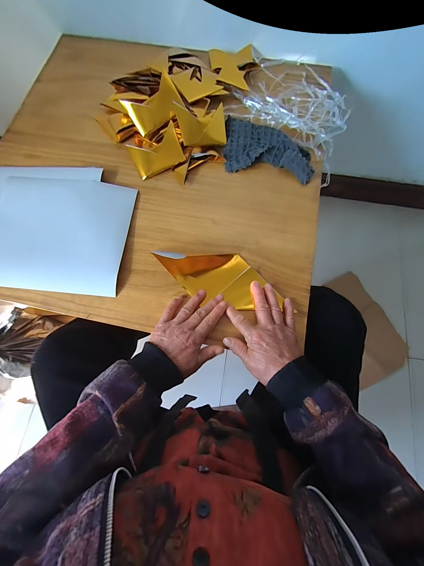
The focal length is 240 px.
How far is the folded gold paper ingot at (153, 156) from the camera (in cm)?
47.1
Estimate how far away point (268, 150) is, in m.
0.47
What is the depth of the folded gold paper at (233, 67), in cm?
54.3
